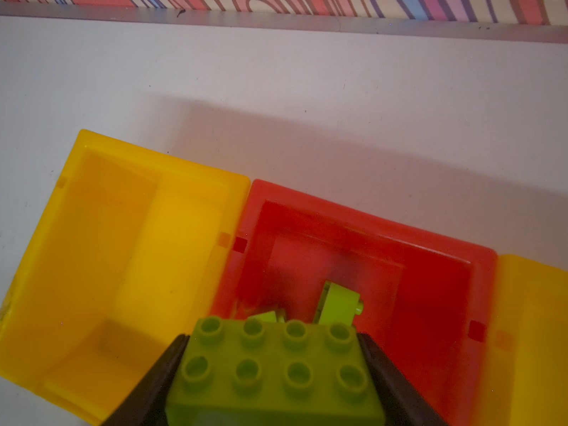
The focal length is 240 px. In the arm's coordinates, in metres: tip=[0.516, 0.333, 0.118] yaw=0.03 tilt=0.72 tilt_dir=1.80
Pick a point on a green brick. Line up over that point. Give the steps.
Green brick: pixel (273, 383)
Where the gripper would land: (264, 348)
Error right in the picture ~ 0.008 m
Error up in the picture ~ -0.002 m
Picture right, in the arm's axes = (cos(yaw), sin(yaw)) = (cos(0.03), sin(0.03)) = (1.000, 0.030)
Picture up, in the arm's axes = (-sin(yaw), cos(yaw)) = (-0.030, 1.000)
Move = error right * picture right + error up * picture up = 0.008 * (1.000, 0.030) + (-0.002) * (-0.030, 1.000) = (0.008, -0.002) m
Goal = tip + move = (0.516, 0.333) + (0.008, -0.002) = (0.524, 0.331) m
Distance to move = sqrt(0.008**2 + (-0.002)**2) = 0.008 m
Lined up already (within 0.02 m)? 0.008 < 0.02, so yes
